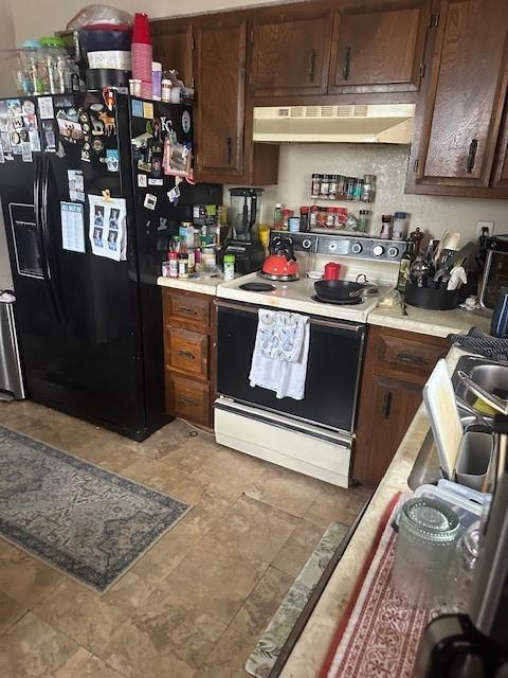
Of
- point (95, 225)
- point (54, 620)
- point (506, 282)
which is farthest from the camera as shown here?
point (95, 225)

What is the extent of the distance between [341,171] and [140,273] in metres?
1.23

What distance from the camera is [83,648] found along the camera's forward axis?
1.60 m

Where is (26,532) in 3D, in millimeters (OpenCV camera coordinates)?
(-987, 840, 2086)

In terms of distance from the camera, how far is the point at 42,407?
314 cm

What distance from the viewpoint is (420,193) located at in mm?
2156

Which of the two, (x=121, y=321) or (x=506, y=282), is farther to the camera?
(x=121, y=321)

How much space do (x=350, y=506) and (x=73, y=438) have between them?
63.9 inches

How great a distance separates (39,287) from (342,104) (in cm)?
194

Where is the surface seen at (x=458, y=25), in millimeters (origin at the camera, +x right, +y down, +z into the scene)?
(809, -1236, 1896)

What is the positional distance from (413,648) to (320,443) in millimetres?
1722

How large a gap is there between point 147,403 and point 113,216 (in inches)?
41.6

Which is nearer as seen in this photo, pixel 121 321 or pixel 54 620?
pixel 54 620

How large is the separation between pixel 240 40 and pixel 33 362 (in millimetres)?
2221

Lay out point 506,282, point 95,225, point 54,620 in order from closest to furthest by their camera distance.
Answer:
point 54,620
point 506,282
point 95,225

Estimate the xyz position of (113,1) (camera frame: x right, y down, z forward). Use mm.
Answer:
(-807, -1939, 2760)

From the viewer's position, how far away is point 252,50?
2.30 metres

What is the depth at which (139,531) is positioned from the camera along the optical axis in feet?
6.93

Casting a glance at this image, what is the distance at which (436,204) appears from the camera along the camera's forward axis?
2.42m

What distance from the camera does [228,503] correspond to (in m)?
2.31

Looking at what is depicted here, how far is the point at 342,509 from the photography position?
2.31m

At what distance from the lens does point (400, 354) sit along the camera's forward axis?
2117 millimetres

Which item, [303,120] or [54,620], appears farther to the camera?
[303,120]
